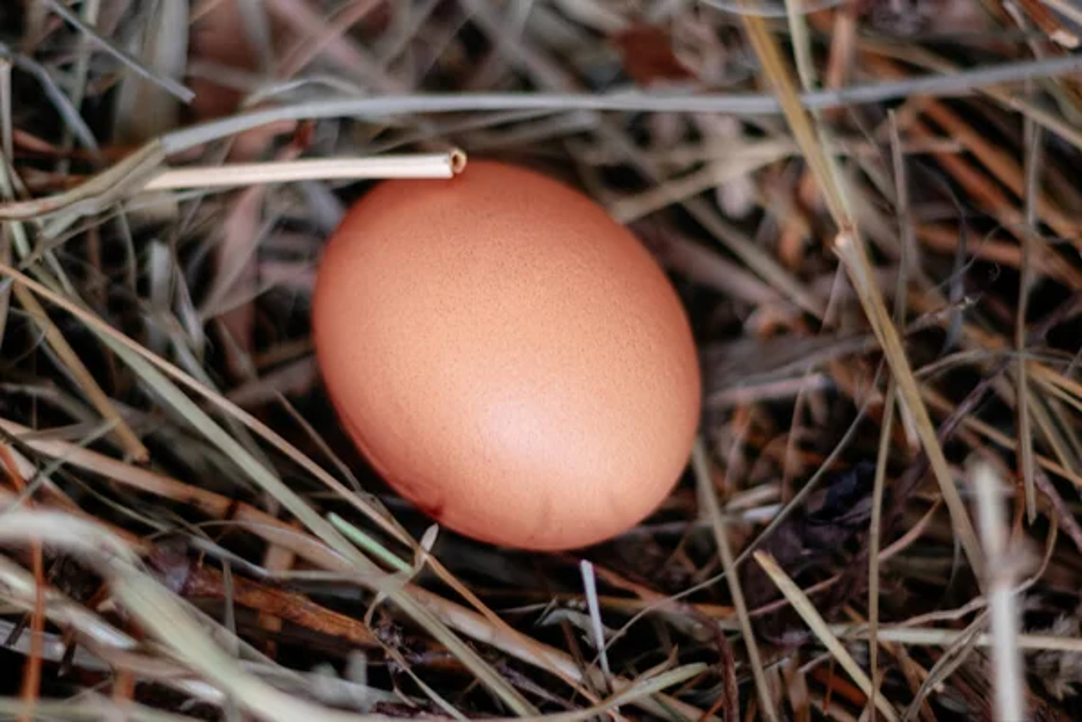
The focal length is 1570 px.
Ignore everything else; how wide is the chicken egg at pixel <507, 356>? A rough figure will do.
Approximately 44 millimeters

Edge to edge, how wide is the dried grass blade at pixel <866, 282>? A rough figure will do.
Approximately 2 millimeters

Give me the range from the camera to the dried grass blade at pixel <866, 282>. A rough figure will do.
Approximately 211 millimeters

